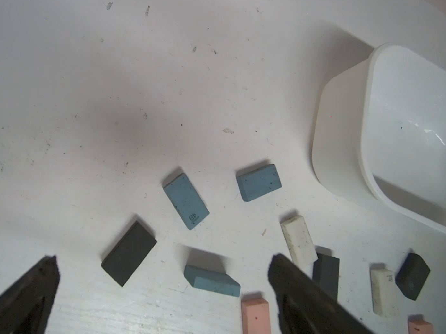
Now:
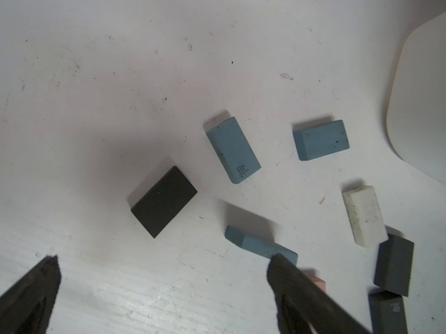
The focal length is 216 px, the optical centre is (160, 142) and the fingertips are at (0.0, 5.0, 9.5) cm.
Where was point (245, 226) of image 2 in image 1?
[200, 263]
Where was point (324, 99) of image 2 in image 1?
[261, 146]
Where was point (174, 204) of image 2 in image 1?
[138, 254]
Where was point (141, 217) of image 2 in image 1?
[109, 270]
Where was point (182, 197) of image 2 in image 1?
[144, 247]
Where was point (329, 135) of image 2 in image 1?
[264, 178]
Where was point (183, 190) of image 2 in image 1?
[145, 241]
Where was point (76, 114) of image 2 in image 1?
[49, 187]
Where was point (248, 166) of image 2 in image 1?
[198, 214]
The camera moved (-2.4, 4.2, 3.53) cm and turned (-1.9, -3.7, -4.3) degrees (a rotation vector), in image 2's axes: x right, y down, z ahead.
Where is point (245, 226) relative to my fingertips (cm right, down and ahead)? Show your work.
In image 1: (200, 263)
Lens distortion: small
Without the rotation = (200, 263) rotated by (1.9, 3.7, 4.3) degrees = (205, 258)
Shift in x = 205 - 245 = -40 px
Pixels from centre = 205 - 160 = 45 px
Depth = (focal length * move right - pixels from centre * move ahead) / shift = (216 * (-2.4) - 45 * 3.53) / (-40) = (-518.4 - 158.85) / (-40) = -677.25 / (-40) = 16.9 cm
Right of the camera: about 6.6 cm
Down from the camera: about 6.1 cm
From the fingertips = (right, down, depth) - fingertips = (6.6, 6.1, 16.9) - (0.0, 5.0, 9.5) = (6.6, 1.1, 7.4) cm
Between the fingers? no
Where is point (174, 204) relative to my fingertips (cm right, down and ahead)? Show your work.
In image 1: (138, 254)
Lens distortion: small, but non-square pixels can throw off triangulation
Estimated depth: about 15.7 cm
Right of the camera: about 1.0 cm
Down from the camera: about 4.2 cm
From the fingertips = (right, down, depth) - fingertips = (1.0, 4.2, 15.7) - (0.0, 5.0, 9.5) = (1.0, -0.8, 6.2) cm
Between the fingers? no
